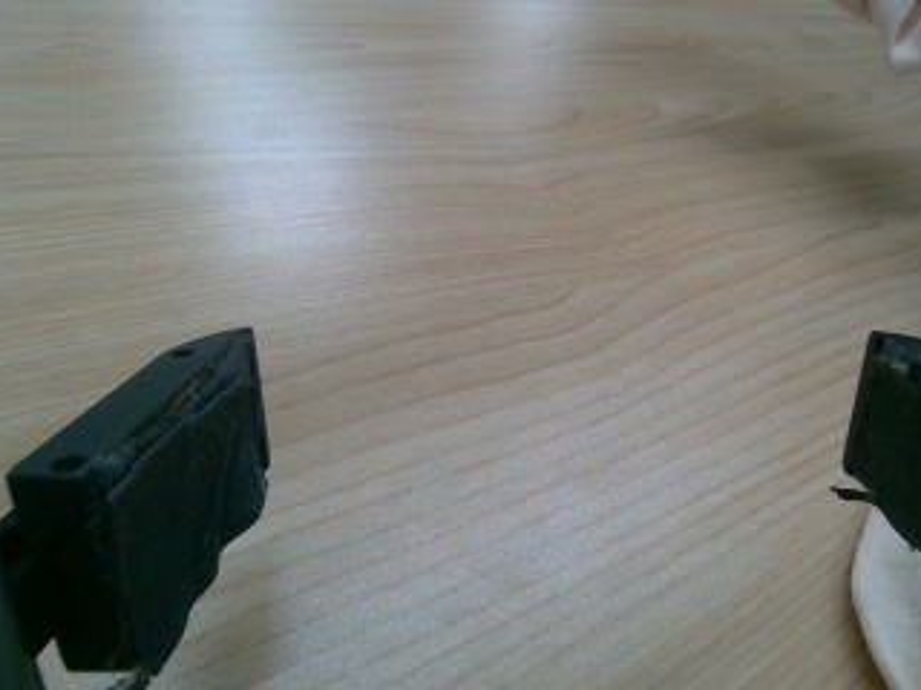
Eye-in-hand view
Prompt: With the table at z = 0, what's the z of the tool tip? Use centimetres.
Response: 3.0 cm

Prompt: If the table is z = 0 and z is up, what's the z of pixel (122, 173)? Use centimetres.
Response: 0.0 cm

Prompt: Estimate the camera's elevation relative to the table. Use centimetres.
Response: 11.2 cm

